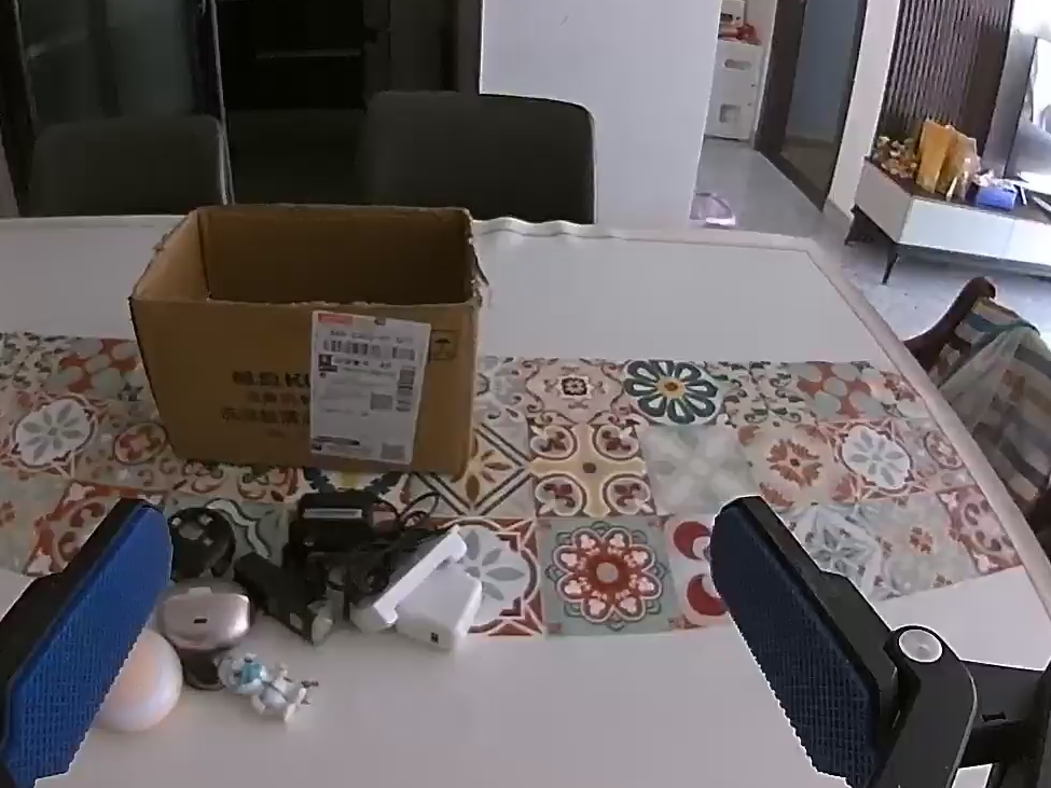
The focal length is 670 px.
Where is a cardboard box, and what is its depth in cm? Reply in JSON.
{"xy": [229, 304], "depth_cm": 40.9}
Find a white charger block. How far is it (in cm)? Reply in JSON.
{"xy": [439, 610], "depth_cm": 36.4}
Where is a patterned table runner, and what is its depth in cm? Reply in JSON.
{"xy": [600, 469], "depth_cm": 50.2}
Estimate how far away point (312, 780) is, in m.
0.295
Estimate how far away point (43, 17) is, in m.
1.587
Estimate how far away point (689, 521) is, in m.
0.453
